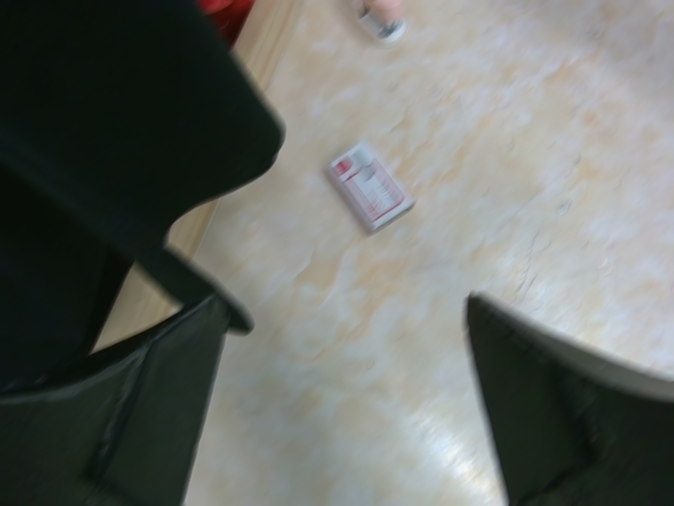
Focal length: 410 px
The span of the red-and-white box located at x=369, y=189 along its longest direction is 2.7 inches.
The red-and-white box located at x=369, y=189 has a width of 1.6 inches.
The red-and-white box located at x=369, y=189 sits 12.9 inches from the camera.
